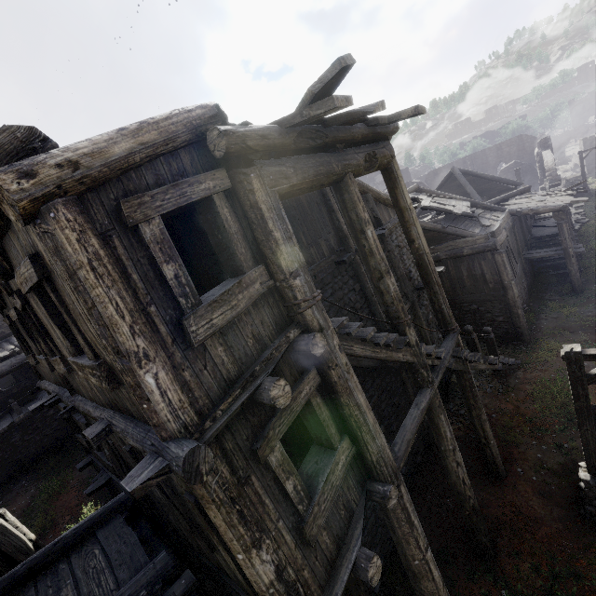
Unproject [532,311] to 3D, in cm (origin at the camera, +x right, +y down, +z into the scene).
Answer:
(1276, 74, 1623)

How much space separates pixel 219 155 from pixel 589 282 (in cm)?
2201

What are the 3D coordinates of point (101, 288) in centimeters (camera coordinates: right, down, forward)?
(-165, -8, 250)

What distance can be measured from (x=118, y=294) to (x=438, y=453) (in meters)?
11.6

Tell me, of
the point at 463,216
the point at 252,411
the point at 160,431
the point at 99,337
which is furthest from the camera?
the point at 463,216

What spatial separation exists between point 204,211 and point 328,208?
5.52 m

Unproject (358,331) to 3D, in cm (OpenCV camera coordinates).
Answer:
(106, 58, 525)

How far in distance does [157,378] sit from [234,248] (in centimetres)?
167

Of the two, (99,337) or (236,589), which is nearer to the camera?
(99,337)

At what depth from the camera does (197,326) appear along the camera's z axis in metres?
3.06

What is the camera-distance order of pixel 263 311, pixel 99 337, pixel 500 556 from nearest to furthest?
pixel 99 337 < pixel 263 311 < pixel 500 556

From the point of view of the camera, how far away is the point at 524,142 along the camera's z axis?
46906 mm

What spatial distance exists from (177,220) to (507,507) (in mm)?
11146

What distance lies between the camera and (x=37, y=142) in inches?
98.7

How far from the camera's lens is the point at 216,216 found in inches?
139

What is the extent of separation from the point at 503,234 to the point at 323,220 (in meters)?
11.5

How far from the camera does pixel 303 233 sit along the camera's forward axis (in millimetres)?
7590

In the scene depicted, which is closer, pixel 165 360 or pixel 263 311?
pixel 165 360

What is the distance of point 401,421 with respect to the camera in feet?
32.0

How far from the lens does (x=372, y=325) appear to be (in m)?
9.34

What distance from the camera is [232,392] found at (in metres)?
3.20

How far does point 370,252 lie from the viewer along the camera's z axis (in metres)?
5.65

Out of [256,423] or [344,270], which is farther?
[344,270]
